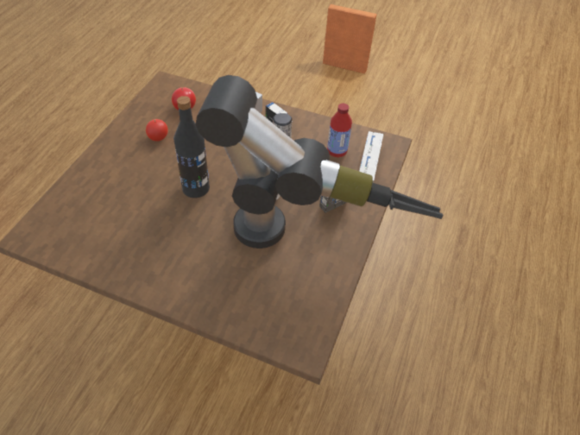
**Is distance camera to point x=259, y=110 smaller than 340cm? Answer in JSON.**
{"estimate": true}

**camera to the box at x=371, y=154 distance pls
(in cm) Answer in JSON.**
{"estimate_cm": 152}

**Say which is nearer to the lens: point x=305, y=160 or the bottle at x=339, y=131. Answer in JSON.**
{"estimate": "point x=305, y=160"}

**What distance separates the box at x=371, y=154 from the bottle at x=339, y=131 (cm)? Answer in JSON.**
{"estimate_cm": 11}

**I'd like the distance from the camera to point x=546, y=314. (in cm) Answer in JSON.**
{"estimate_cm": 205}

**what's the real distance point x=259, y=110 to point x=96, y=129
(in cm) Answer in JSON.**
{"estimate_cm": 130}

